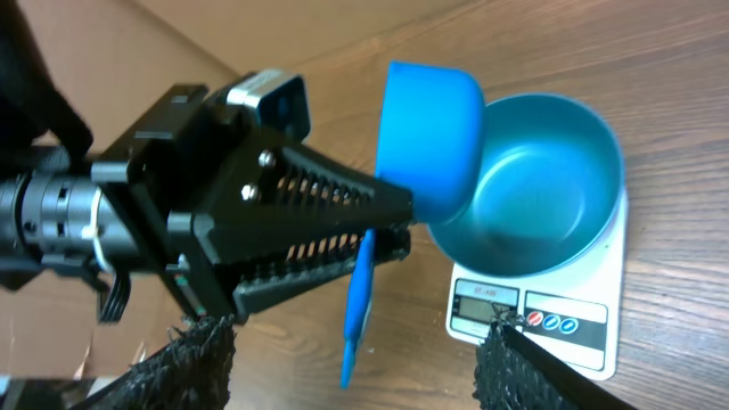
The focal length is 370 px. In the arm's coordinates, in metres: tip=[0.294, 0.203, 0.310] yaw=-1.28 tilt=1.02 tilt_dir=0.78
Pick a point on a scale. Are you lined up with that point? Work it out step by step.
Scale: pixel (581, 319)
Where the gripper would land if it went straight down: (580, 360)
Offset right in the picture ≈ 0.011 m
Offset up in the picture ≈ 0.032 m
Picture right, in the arm's axes = (cos(yaw), sin(yaw)) = (cos(-1.28), sin(-1.28)) = (0.287, -0.958)
Picture up, in the arm's axes = (-sin(yaw), cos(yaw)) = (0.958, 0.287)
Move = offset right * picture right + offset up * picture up = 0.011 * (0.287, -0.958) + 0.032 * (0.958, 0.287) = (0.034, -0.001) m
Goal = tip + move = (0.294, 0.203) + (0.034, -0.001) = (0.328, 0.202) m
Distance to move = sqrt(0.034^2 + (-0.001)^2) = 0.034 m
Lined up (within 0.02 m)? 0.034 >= 0.02, so no
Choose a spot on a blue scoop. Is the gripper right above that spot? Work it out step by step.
Blue scoop: pixel (431, 136)
Where the gripper would land if it went straight down: (580, 360)
Offset right in the picture ≈ 0.002 m
Offset up in the picture ≈ 0.086 m
Picture right, in the arm's axes = (cos(yaw), sin(yaw)) = (cos(-1.28), sin(-1.28)) = (0.287, -0.958)
Picture up, in the arm's axes = (-sin(yaw), cos(yaw)) = (0.958, 0.287)
Move = offset right * picture right + offset up * picture up = 0.002 * (0.287, -0.958) + 0.086 * (0.958, 0.287) = (0.083, 0.023) m
Goal = tip + move = (0.294, 0.203) + (0.083, 0.023) = (0.377, 0.226) m
Distance to move = sqrt(0.083^2 + 0.023^2) = 0.086 m
Lined up (within 0.02 m)? 0.086 >= 0.02, so no
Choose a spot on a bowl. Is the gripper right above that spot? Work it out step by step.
Bowl: pixel (535, 195)
Where the gripper would land if it went straight down: (580, 360)
Offset right in the picture ≈ -0.004 m
Offset up in the picture ≈ 0.150 m
Picture right, in the arm's axes = (cos(yaw), sin(yaw)) = (cos(-1.28), sin(-1.28)) = (0.287, -0.958)
Picture up, in the arm's axes = (-sin(yaw), cos(yaw)) = (0.958, 0.287)
Move = offset right * picture right + offset up * picture up = -0.004 * (0.287, -0.958) + 0.150 * (0.958, 0.287) = (0.143, 0.047) m
Goal = tip + move = (0.294, 0.203) + (0.143, 0.047) = (0.437, 0.250) m
Distance to move = sqrt(0.143^2 + 0.047^2) = 0.151 m
Lined up (within 0.02 m)? 0.151 >= 0.02, so no
